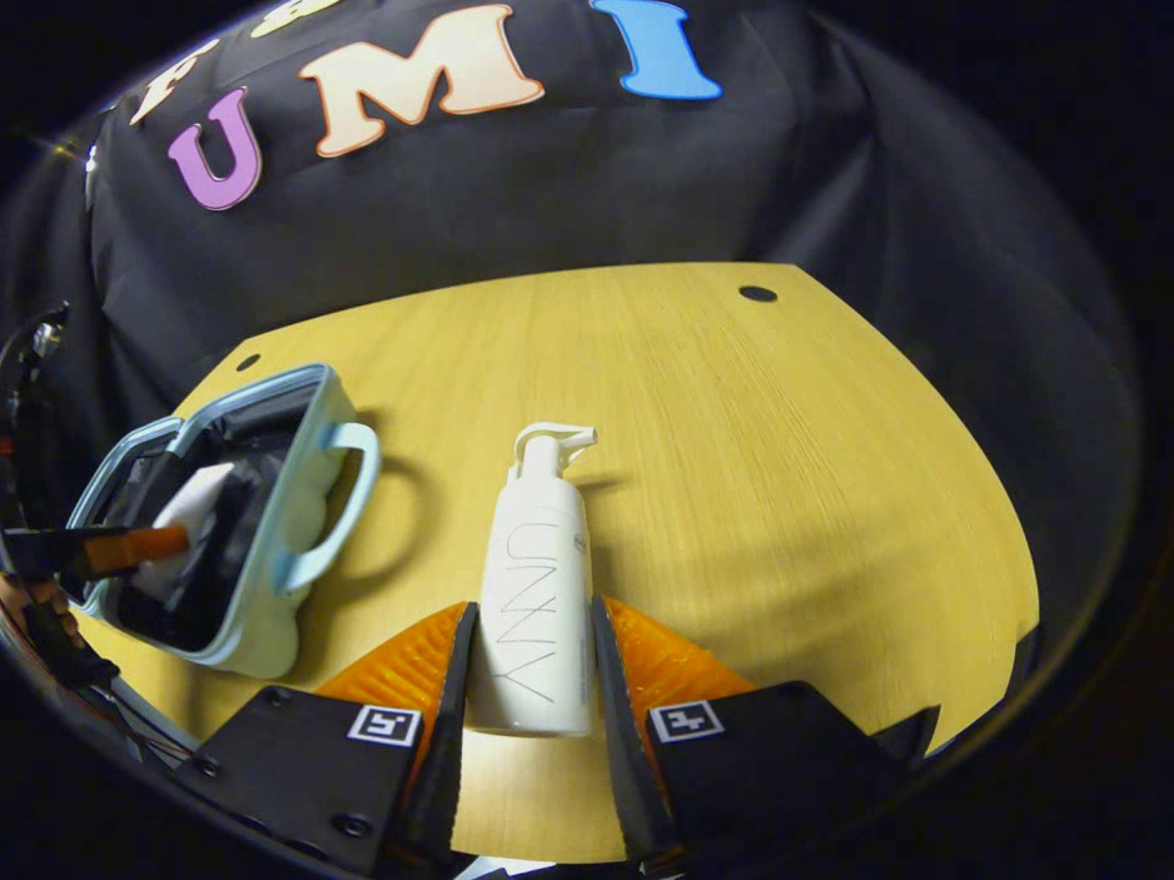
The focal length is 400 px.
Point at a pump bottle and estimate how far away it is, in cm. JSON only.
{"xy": [532, 665], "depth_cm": 11.0}
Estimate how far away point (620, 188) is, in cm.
52.8
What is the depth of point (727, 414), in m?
0.333
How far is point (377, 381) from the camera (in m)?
0.480
